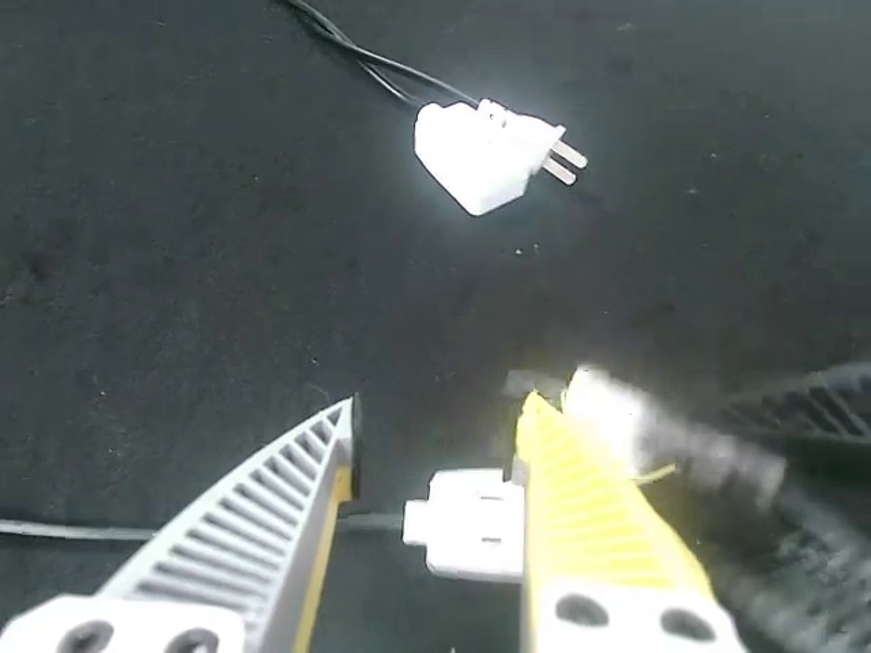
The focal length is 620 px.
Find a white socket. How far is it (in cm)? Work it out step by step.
Position in the image: (470, 523)
Opposite edges: (461, 578), (465, 469)
Size in the image = √((465 − 461)² + (578 − 469)²) = 109 px
True size ≈ 3.0 cm
Distance = focal length × true size ÷ size in the image = 620 × 3.0 ÷ 109 = 17.1 cm
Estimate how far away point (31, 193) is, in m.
0.24
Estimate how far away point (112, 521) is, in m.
0.18
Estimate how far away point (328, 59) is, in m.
0.31
